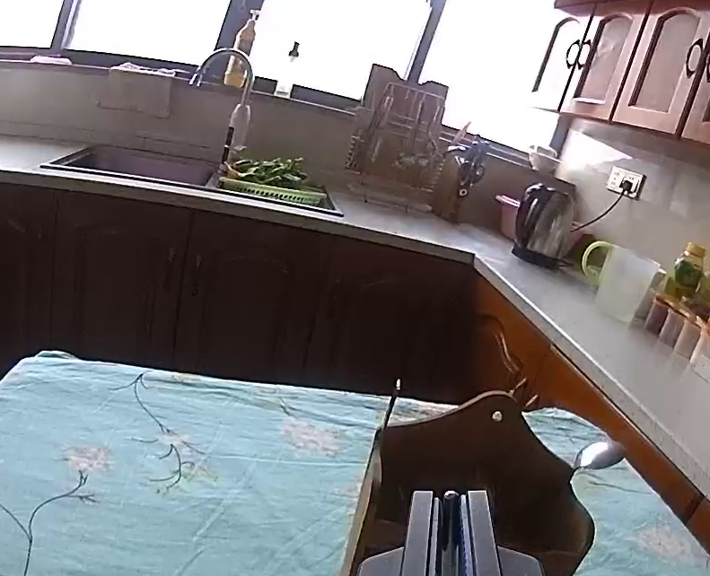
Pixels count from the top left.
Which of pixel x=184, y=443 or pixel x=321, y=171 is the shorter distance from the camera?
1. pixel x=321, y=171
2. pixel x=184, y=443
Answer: 2. pixel x=184, y=443
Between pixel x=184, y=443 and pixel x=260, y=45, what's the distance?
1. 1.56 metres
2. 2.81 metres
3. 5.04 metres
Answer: 1. 1.56 metres
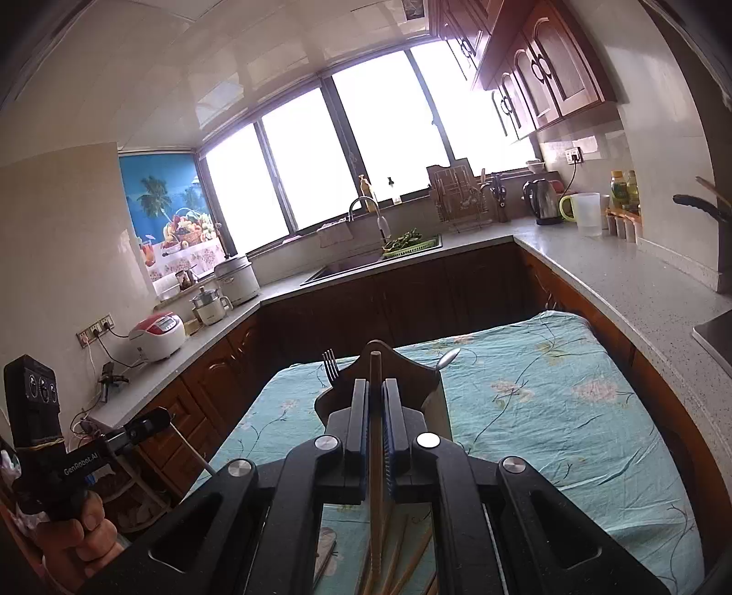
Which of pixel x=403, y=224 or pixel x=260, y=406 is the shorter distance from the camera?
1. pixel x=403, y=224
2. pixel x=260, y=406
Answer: 2. pixel x=260, y=406
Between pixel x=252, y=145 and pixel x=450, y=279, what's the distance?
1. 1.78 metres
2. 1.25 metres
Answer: 1. 1.78 metres
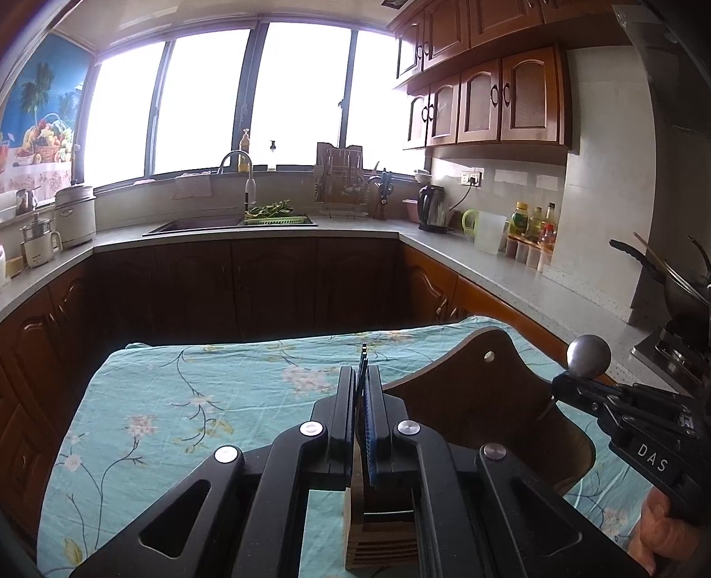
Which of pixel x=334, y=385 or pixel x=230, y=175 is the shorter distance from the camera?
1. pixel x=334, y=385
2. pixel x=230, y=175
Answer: 1. pixel x=334, y=385
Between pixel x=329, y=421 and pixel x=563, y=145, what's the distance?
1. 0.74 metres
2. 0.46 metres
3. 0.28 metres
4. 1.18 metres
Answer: 4. 1.18 metres
